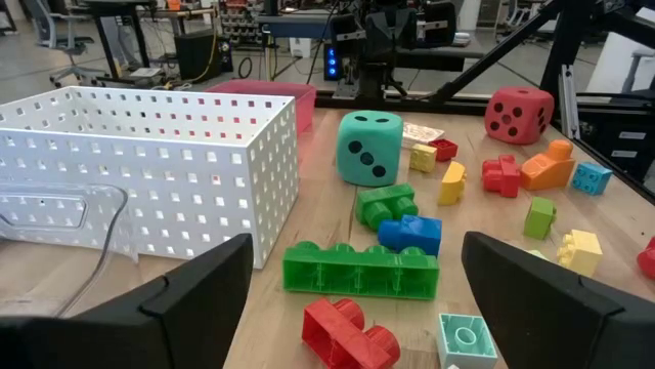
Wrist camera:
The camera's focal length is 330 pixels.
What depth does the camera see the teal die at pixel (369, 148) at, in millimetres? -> Maybe 410 mm.
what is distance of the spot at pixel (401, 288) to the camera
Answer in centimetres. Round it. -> Depth: 27 cm.
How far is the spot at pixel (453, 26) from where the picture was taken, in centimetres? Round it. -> The camera is 50 cm from the spot at pixel (453, 26).
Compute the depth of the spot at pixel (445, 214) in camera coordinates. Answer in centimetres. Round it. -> The camera is 39 cm from the spot at pixel (445, 214).
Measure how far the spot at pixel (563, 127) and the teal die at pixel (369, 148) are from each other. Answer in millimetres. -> Around 450 mm.
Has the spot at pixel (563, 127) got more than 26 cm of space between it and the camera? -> yes
